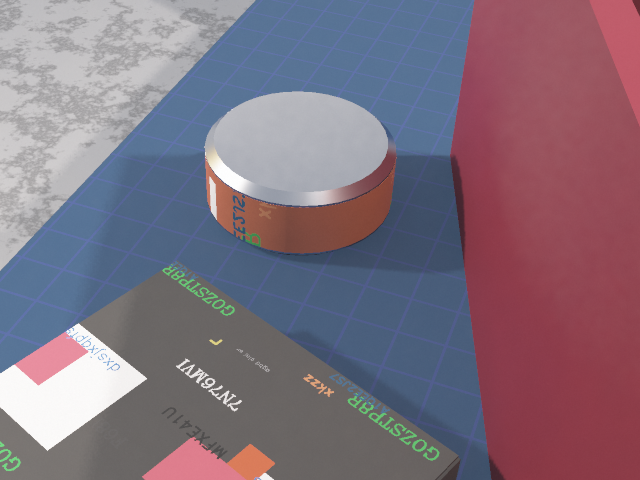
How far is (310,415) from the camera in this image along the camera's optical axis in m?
0.312

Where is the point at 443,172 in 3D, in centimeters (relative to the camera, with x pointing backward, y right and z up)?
(-46.6, 6.0, 3.3)

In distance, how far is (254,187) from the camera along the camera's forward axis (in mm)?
396

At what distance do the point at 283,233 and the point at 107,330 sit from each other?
0.095 meters

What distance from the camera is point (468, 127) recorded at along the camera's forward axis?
0.421 metres

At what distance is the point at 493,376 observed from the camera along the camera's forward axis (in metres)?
0.337

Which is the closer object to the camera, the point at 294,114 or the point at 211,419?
the point at 211,419

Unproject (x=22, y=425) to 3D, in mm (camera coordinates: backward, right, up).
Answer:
(-305, -95, -59)

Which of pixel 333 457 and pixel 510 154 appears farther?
pixel 510 154

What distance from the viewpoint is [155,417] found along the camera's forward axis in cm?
30.9

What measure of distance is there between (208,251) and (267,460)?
0.137m

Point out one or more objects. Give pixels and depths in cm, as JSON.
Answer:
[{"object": "can", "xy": [299, 173], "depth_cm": 40.3}]

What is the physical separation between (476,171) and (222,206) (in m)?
0.109

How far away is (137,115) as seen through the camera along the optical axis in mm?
1673

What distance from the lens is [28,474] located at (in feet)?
0.955

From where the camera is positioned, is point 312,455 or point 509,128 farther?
point 509,128

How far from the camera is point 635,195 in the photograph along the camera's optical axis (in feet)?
0.642

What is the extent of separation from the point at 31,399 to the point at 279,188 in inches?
5.29
